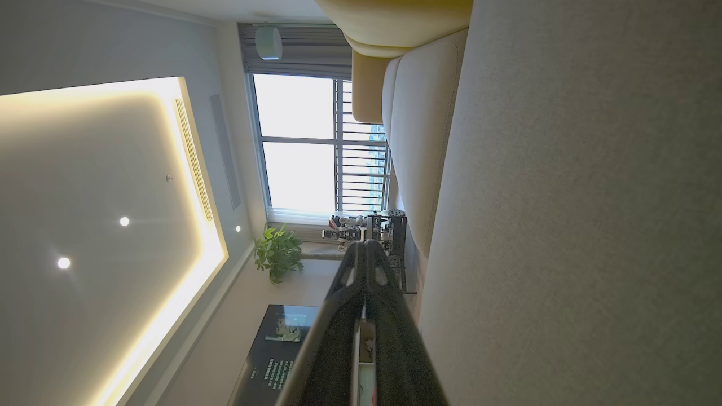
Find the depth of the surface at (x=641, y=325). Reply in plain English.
Relative to the camera, the surface at (x=641, y=325) sits at a depth of 0.11 metres.
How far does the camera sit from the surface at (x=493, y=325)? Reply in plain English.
Seen from the camera, the surface at (x=493, y=325) lies at a depth of 0.23 metres.
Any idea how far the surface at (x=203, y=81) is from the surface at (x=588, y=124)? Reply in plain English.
From the surface at (x=203, y=81) to the surface at (x=588, y=124) it is 3.44 metres.
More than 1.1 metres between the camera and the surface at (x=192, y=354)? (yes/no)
yes
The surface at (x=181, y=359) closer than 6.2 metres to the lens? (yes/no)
yes
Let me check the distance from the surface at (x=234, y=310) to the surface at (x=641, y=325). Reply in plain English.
The distance of the surface at (x=234, y=310) from the surface at (x=641, y=325) is about 3.52 metres.
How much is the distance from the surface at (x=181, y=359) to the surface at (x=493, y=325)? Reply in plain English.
The segment joining the surface at (x=181, y=359) and the surface at (x=493, y=325) has a length of 3.15 metres.
